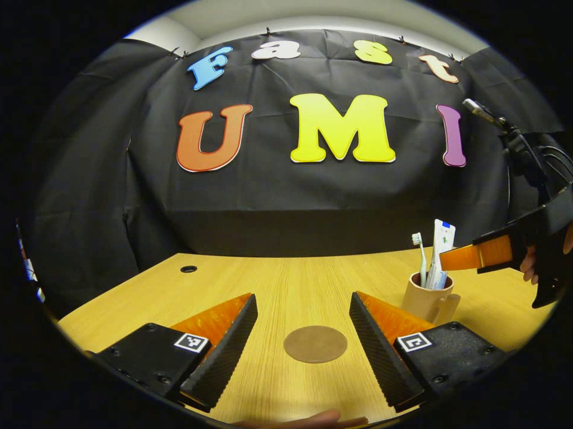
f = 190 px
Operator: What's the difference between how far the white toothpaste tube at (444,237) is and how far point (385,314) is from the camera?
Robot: Approximately 12.3 centimeters
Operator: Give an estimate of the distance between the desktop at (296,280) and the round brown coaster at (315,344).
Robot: Approximately 23.3 centimeters
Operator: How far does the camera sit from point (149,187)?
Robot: Approximately 57.6 centimeters
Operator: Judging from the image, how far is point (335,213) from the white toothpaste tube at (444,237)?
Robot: Approximately 37.2 centimeters
